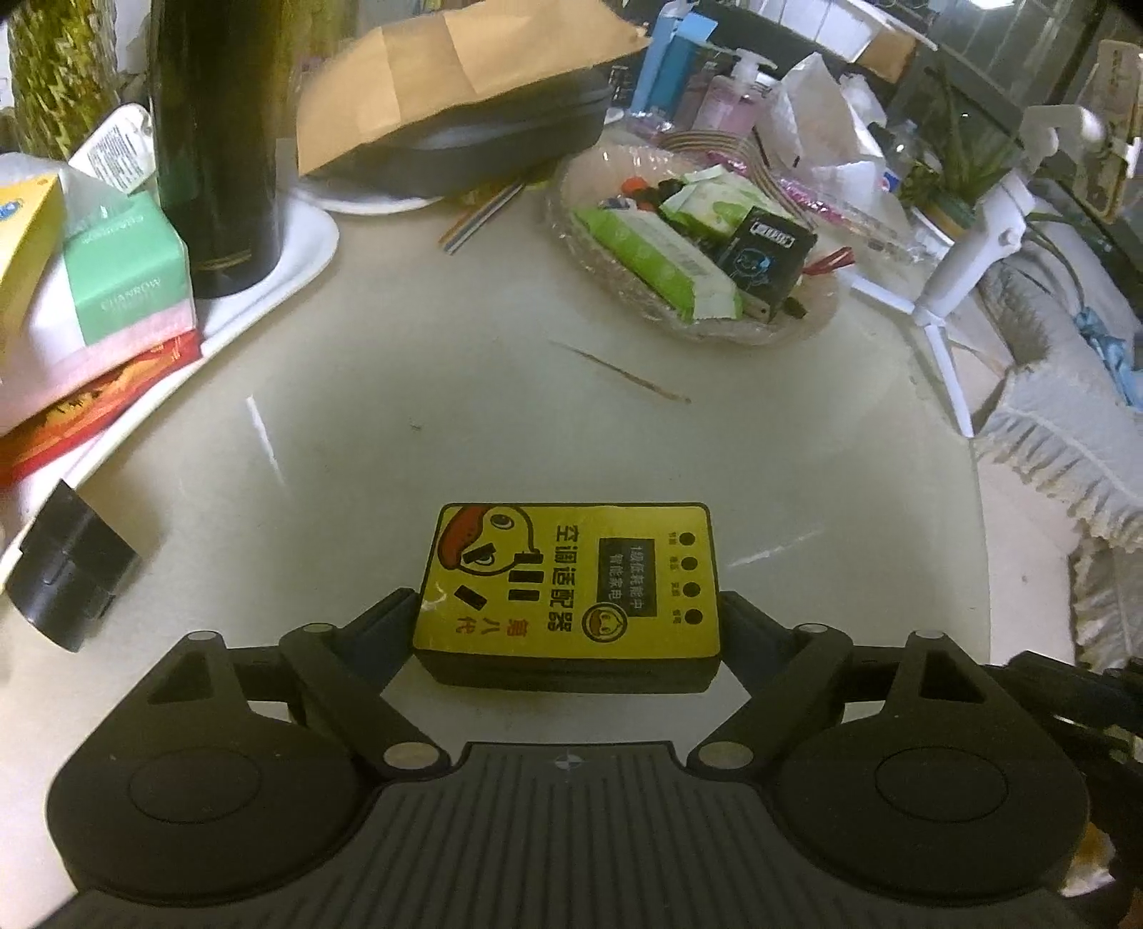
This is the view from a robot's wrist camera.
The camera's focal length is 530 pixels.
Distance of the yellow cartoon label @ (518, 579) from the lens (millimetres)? 147
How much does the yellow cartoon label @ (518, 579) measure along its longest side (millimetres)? 83
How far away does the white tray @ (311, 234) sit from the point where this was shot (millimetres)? 250
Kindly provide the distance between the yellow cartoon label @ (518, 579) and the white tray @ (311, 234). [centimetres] 23.3
